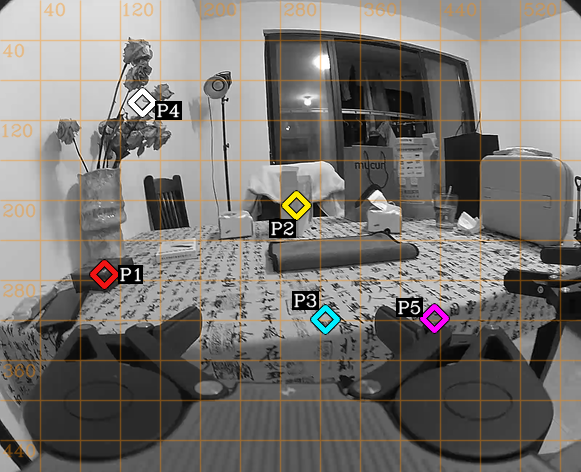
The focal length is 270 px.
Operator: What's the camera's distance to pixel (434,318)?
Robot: Roughly 304 millimetres.
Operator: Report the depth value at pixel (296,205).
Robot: Roughly 729 millimetres.
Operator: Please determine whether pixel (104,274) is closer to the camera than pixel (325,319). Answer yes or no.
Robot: No.
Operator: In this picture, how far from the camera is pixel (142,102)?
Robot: Roughly 966 millimetres.
